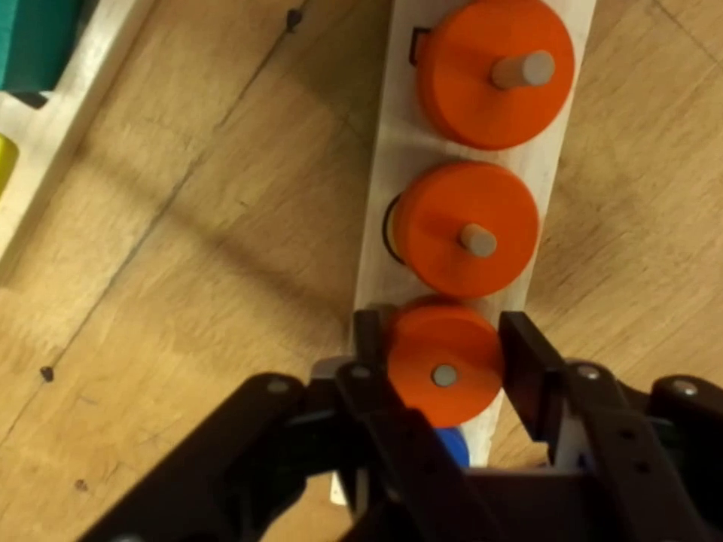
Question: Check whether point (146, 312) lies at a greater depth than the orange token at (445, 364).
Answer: yes

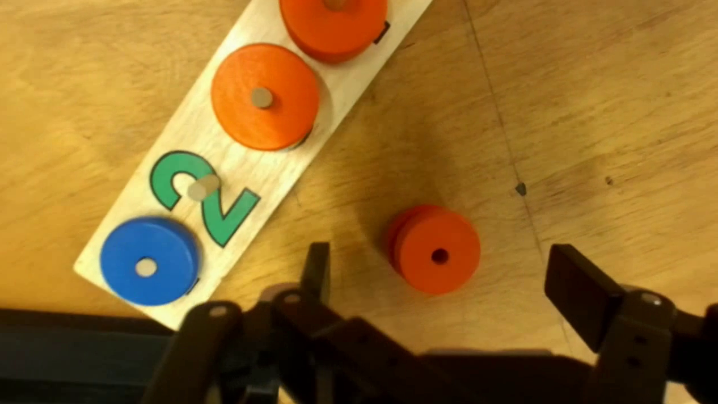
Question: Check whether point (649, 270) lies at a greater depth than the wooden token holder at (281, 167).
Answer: yes

